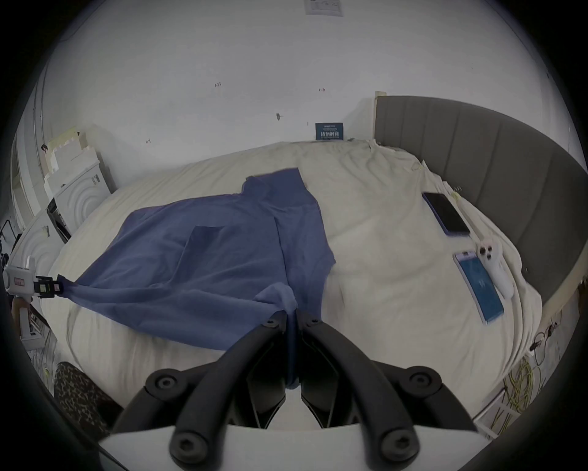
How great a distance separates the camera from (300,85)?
76.8cm

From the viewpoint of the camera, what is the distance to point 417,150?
512mm

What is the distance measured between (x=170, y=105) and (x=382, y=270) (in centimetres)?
141.1

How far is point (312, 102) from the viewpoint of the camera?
2.754ft

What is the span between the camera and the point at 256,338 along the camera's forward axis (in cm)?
7.3

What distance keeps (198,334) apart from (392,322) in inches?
9.69

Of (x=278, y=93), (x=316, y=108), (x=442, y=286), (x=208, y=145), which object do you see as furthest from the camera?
(x=208, y=145)

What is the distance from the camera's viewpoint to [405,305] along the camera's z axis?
20.0 cm

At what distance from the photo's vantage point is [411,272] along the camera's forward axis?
23.6 centimetres

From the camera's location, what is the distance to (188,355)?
17.1 centimetres

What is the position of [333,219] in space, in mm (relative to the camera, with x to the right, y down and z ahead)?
(79, -33, 346)

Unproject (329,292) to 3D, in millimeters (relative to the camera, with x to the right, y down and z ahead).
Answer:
(50, 79, 233)

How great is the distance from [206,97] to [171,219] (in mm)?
943

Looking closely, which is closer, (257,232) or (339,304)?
(339,304)

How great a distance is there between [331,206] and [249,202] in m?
0.183

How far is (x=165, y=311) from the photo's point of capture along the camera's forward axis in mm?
182

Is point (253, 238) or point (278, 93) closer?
point (253, 238)

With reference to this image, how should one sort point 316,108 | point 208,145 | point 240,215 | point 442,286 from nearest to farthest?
point 442,286 → point 240,215 → point 316,108 → point 208,145

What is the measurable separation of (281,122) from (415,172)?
81.6 centimetres

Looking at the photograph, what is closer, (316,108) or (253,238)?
(253,238)

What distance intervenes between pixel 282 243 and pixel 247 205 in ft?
0.471

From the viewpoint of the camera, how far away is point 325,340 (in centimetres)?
6.9

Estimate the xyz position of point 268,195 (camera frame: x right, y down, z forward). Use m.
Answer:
(-0.059, -0.094, 0.390)
